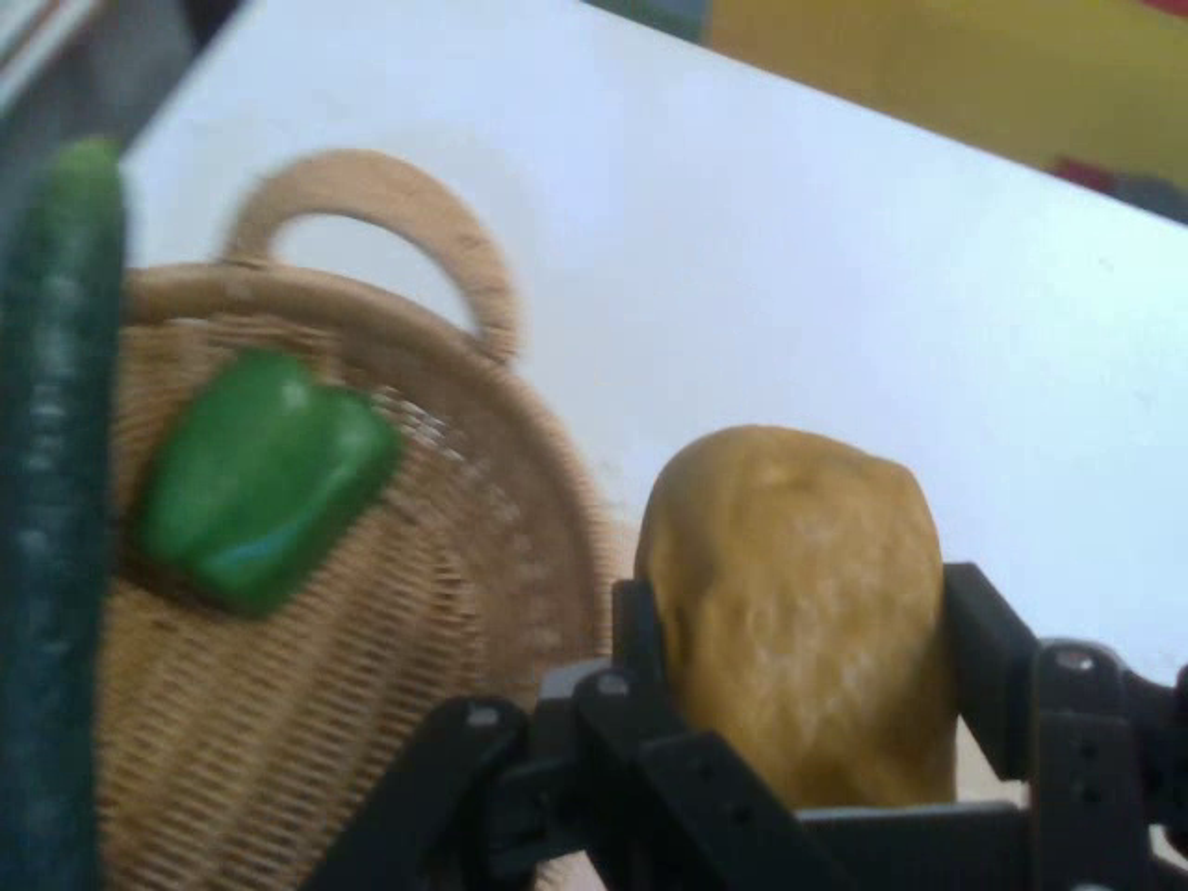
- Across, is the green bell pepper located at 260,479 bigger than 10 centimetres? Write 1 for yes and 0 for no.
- 0
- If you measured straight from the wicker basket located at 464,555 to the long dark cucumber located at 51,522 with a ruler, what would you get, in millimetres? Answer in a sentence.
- The straight-line distance between the wicker basket located at 464,555 and the long dark cucumber located at 51,522 is 143 millimetres.
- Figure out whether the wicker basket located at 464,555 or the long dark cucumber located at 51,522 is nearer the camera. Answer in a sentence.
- Of the two, the long dark cucumber located at 51,522 and the wicker basket located at 464,555, the one nearest the camera is the long dark cucumber.
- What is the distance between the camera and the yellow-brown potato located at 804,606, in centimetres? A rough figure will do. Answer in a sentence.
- The distance from the camera to the yellow-brown potato located at 804,606 is 16 centimetres.
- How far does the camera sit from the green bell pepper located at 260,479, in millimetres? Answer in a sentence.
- The green bell pepper located at 260,479 is at a depth of 366 millimetres.
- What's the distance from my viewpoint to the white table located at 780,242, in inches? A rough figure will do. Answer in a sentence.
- The white table located at 780,242 appears at a camera distance of 20 inches.
